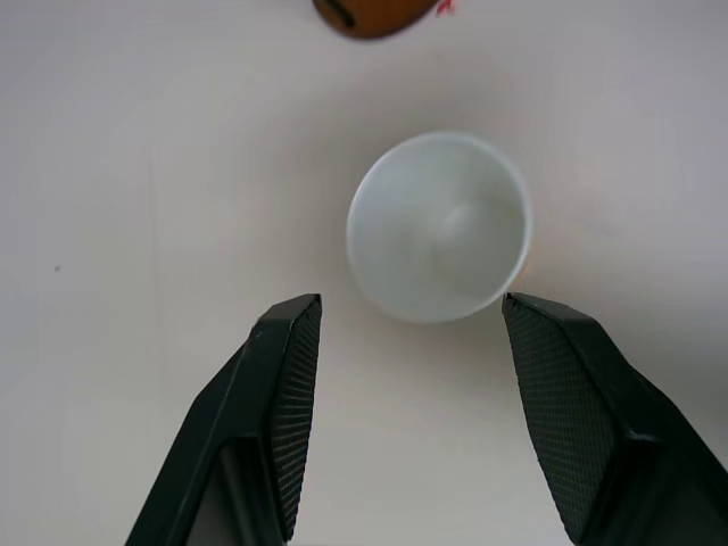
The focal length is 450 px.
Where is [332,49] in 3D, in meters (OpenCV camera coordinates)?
(-0.020, -0.144, 0.283)

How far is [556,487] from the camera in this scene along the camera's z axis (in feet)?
0.255

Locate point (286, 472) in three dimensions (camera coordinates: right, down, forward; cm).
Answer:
(-1.2, 3.0, 6.8)

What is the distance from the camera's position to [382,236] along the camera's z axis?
7.93 inches

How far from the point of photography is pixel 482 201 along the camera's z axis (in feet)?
0.767

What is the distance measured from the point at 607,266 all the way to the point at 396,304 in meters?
0.111

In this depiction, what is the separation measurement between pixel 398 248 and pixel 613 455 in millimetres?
156

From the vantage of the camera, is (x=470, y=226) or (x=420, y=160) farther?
(x=470, y=226)

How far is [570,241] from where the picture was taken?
0.724 feet

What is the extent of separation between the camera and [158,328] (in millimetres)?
352

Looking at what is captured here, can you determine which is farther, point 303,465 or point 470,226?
point 470,226

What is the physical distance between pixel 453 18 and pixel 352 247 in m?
0.160

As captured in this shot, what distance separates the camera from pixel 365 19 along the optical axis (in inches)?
10.63

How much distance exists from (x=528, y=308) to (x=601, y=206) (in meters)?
0.156

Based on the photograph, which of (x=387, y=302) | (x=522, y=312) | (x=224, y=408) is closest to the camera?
(x=224, y=408)

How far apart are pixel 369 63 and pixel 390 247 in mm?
135

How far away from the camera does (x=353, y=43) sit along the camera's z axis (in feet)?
0.908

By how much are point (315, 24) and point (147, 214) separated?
0.197 meters

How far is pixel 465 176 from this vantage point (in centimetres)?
20.6

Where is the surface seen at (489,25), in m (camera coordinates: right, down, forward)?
(0.068, -0.136, 0.242)

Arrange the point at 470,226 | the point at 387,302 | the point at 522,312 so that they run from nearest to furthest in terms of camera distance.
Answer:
the point at 522,312 → the point at 387,302 → the point at 470,226

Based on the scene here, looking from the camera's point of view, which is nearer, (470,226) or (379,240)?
(379,240)

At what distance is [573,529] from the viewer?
7.1cm
